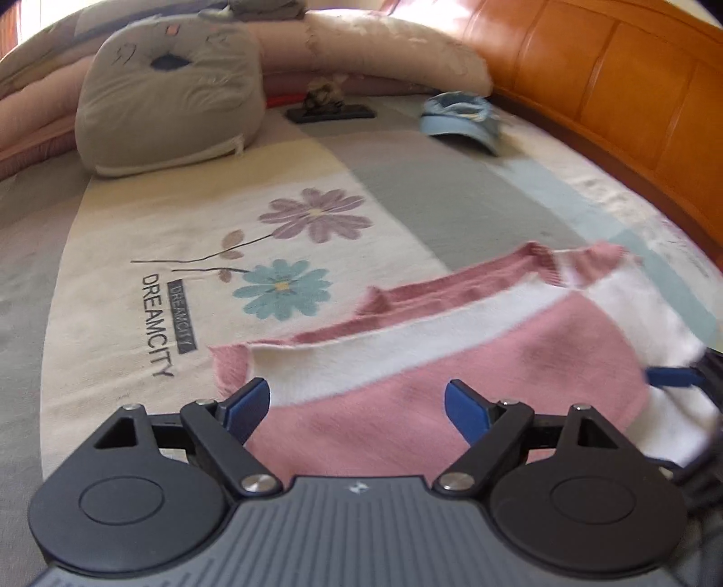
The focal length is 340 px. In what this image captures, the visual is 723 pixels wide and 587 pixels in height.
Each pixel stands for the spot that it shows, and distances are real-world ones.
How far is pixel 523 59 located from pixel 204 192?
1.015 meters

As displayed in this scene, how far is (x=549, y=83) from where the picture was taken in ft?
2.314

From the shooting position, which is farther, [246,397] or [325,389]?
[325,389]

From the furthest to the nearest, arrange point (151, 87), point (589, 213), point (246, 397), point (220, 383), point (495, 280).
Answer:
point (589, 213), point (151, 87), point (495, 280), point (220, 383), point (246, 397)

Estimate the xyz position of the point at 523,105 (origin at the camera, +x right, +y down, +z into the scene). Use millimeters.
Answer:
(498, -603, 794)

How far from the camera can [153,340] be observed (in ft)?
0.663

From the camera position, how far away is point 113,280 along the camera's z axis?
232 millimetres

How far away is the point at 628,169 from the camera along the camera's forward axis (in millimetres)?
591

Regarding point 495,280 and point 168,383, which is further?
point 495,280

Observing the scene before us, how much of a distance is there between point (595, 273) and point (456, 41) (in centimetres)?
85.5

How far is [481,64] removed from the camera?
756 millimetres

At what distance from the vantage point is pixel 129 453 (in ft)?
0.199

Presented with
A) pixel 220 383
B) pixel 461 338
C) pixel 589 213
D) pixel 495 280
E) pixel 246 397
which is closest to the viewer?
pixel 246 397

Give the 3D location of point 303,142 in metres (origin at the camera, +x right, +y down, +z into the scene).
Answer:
(-0.080, -0.238, 0.446)

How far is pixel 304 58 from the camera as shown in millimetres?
539

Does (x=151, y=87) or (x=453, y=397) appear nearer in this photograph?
(x=453, y=397)

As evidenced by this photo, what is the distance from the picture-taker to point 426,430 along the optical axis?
0.164m

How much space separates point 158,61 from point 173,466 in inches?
22.98

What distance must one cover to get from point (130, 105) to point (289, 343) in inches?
16.56

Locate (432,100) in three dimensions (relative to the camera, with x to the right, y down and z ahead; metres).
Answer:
(0.148, -0.414, 0.577)

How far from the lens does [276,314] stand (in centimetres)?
23.6

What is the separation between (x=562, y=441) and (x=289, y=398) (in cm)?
14.0

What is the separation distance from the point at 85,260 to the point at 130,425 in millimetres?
269
